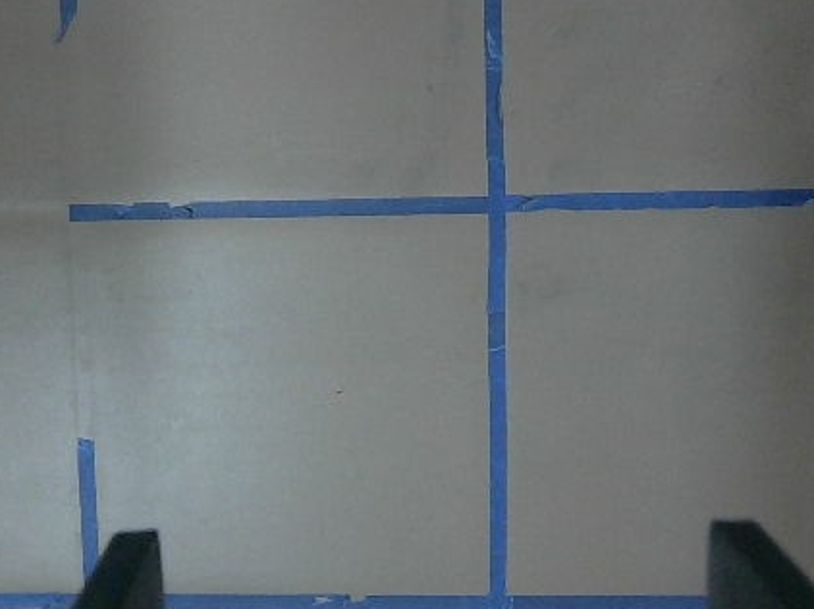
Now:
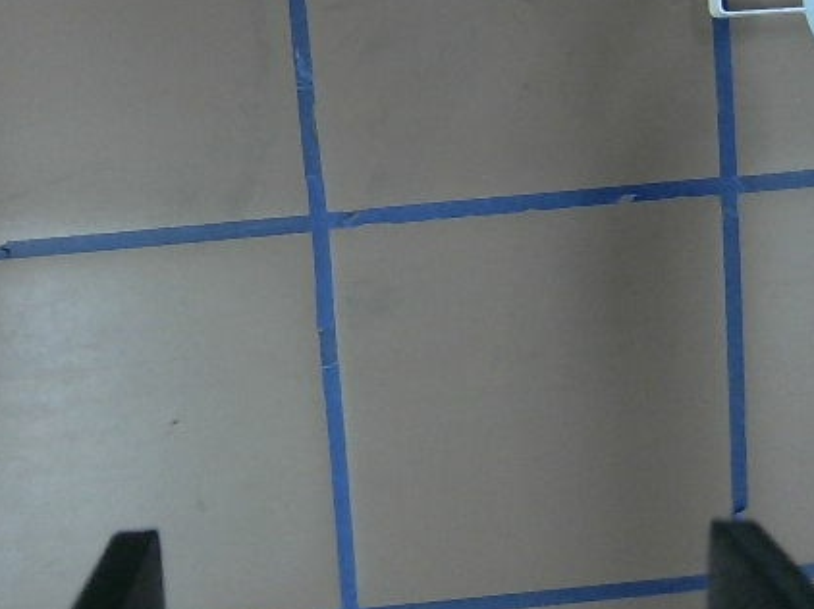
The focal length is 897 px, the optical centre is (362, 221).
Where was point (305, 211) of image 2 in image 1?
[484, 192]
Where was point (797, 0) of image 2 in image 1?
out of view
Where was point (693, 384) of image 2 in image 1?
out of view
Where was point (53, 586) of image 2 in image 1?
[205, 544]
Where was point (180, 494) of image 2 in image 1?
[337, 464]
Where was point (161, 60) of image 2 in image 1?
[353, 34]
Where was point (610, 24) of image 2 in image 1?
[810, 22]
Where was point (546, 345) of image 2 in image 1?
[718, 346]
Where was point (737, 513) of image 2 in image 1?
out of view
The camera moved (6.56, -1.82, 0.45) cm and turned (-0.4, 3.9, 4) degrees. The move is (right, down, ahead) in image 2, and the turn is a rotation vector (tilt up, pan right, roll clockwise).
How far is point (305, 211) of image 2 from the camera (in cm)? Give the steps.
Match in image 1: (484, 192)
Lens distortion: small
Corrected for the turn = (484, 192) rotated by (0.4, -3.9, -4) degrees = (420, 180)
Parallax in x = 420 - 305 = 115 px
Pixels from centre = 420 - 362 = 58 px
Depth = (focal length * move right - pixels from centre * move ahead) / parallax = (897 * 6.56 - 58 * 0.45) / 115 = (5884.32 - 26.1) / 115 = 5858.22 / 115 = 50.9 cm
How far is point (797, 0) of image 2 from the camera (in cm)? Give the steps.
Match in image 1: out of view, so can't triangulate
Estimated depth: about 50.8 cm
